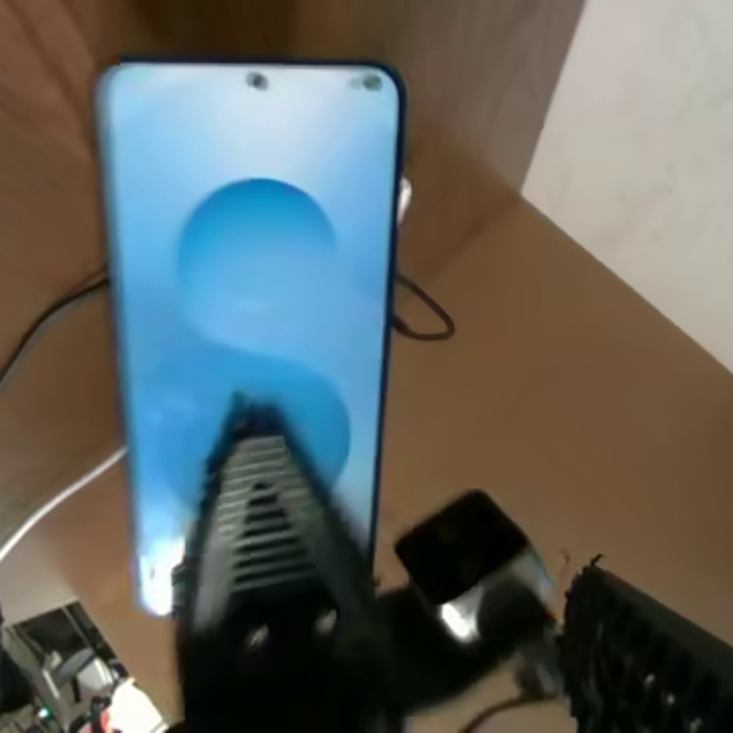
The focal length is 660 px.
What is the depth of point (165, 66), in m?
0.15
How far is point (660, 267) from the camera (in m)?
0.74
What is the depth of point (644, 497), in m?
0.78
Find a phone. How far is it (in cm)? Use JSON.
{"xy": [249, 145], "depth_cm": 15.8}
